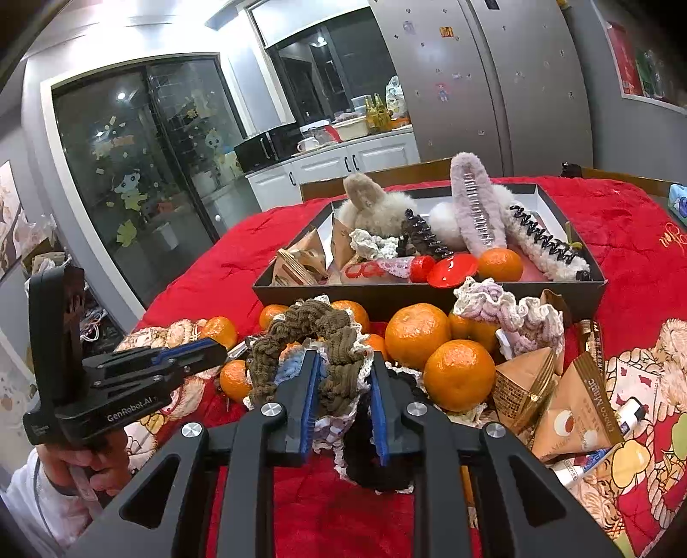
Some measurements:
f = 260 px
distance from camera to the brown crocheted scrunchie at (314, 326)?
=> About 128 millimeters.
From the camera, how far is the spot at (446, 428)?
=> Estimated at 68 millimeters.
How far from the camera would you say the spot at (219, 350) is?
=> Close to 188 millimeters.
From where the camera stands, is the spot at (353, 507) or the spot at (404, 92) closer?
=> The spot at (353, 507) is nearer.
